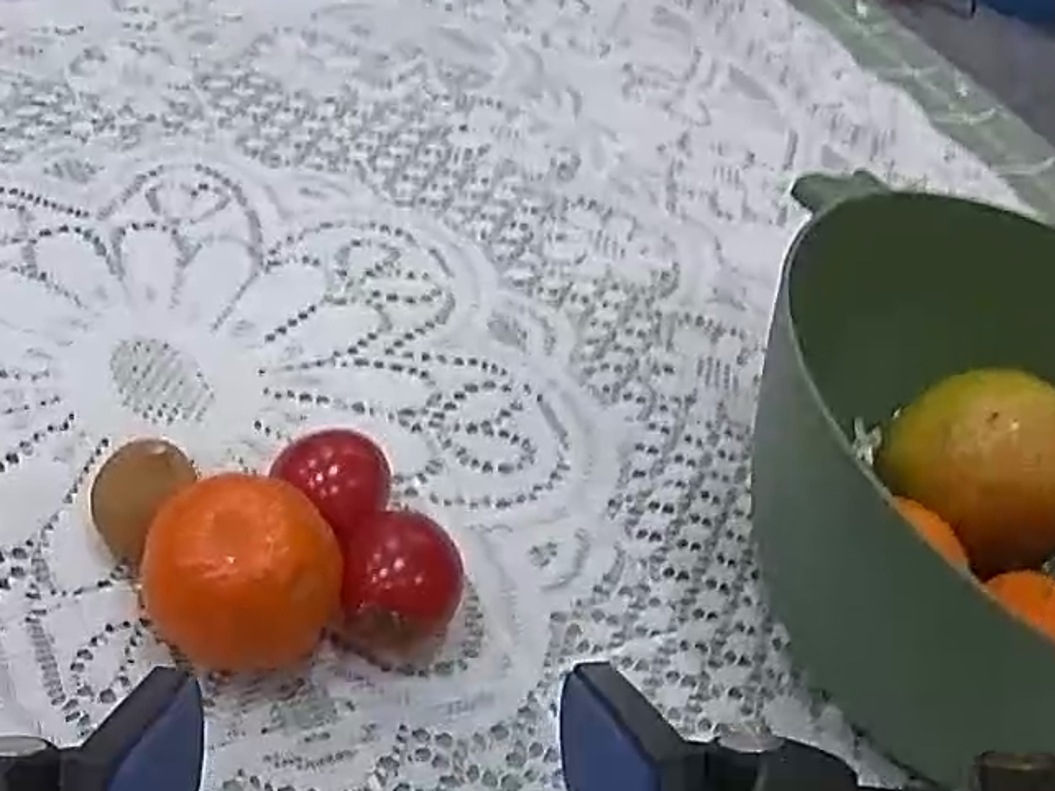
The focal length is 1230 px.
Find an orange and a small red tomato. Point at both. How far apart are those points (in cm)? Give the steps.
Orange: pixel (240, 553), depth ≈ 25.5 cm
Small red tomato: pixel (340, 471), depth ≈ 29.2 cm
Gap across the image ≈ 2.5 cm
Depth gap = 29.2 − 25.5 = 3.7 cm
Straight-line distance = √(gap across the image² + depth gap²) = √(2.5² + 3.7²) = 4.5 cm
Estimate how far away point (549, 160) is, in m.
0.476
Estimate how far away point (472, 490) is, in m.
0.332
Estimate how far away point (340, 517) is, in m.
0.286
